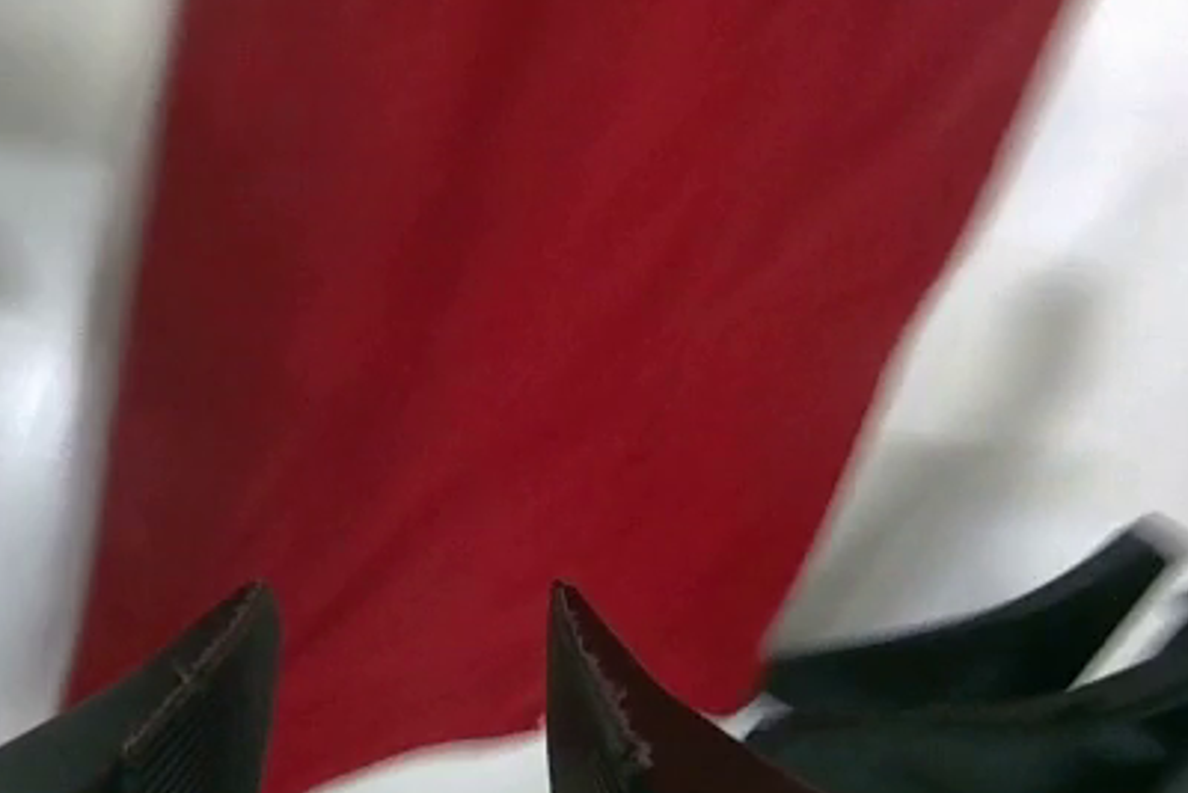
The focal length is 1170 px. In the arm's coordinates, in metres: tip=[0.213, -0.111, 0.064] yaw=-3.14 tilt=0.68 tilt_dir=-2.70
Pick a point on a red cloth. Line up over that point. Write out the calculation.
Red cloth: pixel (601, 191)
Spot straight below the gripper: (211, 409)
Error right in the picture ≈ 0.076 m
Error up in the picture ≈ 0.021 m
Picture right, in the arm's axes = (cos(yaw), sin(yaw)) = (cos(-3.14), sin(-3.14)) = (-1.000, -0.002)
Picture up, in the arm's axes = (-sin(yaw), cos(yaw)) = (0.002, -1.000)
Move = error right × picture right + error up × picture up = 0.076 × (-1.000, -0.002) + 0.021 × (0.002, -1.000) = (-0.076, -0.021) m
Goal = tip + move = (0.213, -0.111) + (-0.076, -0.021) = (0.137, -0.132) m
Length of the move = √((-0.076)² + (-0.021)²) = 0.079 m
Lined up before the move (within 0.02 m)? 0.079 ≥ 0.02, so no
